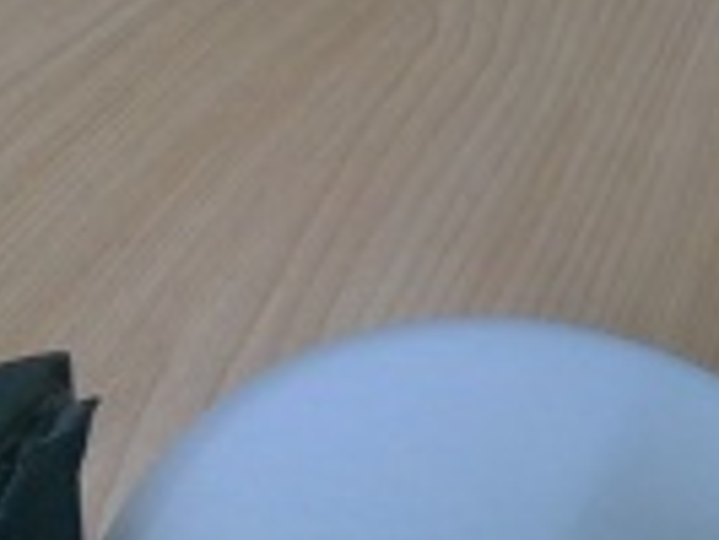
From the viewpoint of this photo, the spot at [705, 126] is 13.8 inches away.
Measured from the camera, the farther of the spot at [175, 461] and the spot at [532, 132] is the spot at [532, 132].
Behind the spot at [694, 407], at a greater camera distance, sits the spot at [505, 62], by 10.1 inches.
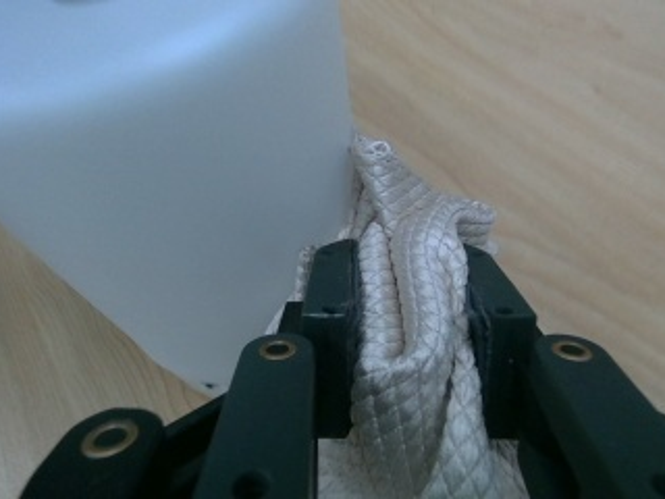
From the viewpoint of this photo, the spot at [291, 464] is 1.9 inches away.
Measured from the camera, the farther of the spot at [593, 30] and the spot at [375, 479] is the spot at [593, 30].
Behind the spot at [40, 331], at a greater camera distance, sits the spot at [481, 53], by 2.7 inches.
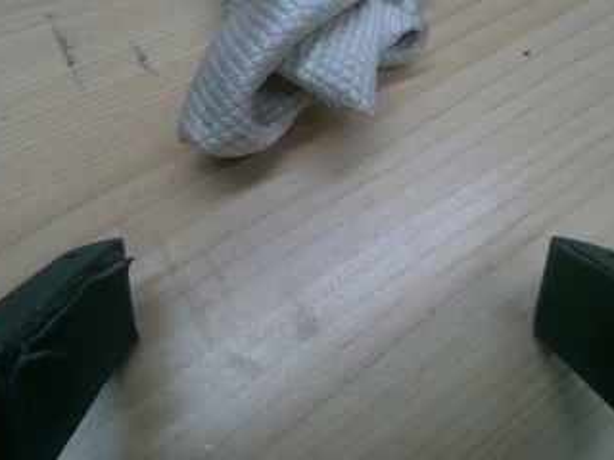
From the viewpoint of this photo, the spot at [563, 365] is 3.7 inches away.
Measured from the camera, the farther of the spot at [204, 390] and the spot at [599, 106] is the spot at [599, 106].
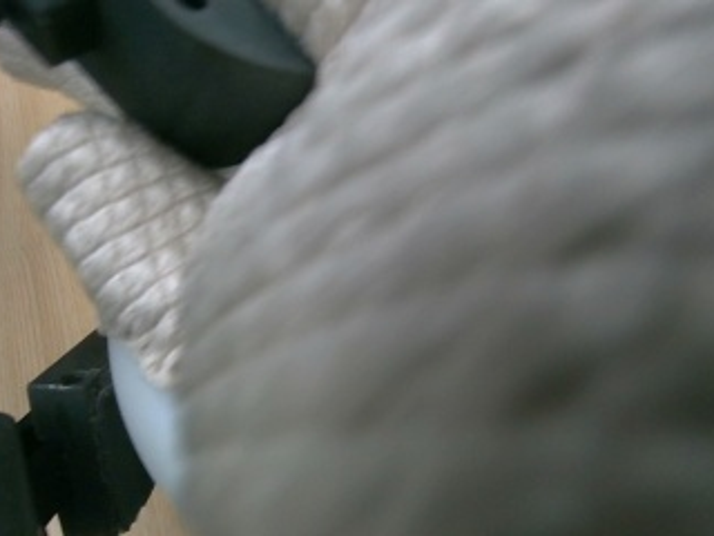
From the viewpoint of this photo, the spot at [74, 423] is 2.7 inches away.
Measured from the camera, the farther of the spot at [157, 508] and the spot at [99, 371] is the spot at [157, 508].
